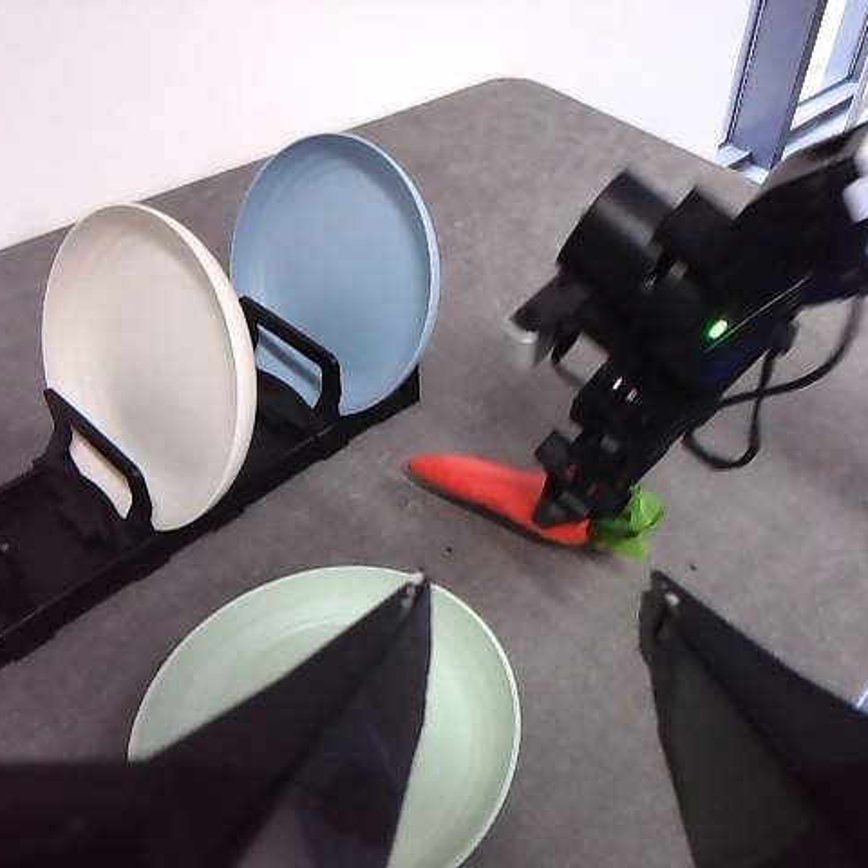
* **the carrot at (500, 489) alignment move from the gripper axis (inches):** 1.1 left / 6.1 down
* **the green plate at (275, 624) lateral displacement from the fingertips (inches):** 6.0 left
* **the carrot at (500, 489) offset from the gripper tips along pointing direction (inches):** 15.3
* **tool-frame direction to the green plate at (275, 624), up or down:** down
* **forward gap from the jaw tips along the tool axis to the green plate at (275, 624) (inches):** 11.6
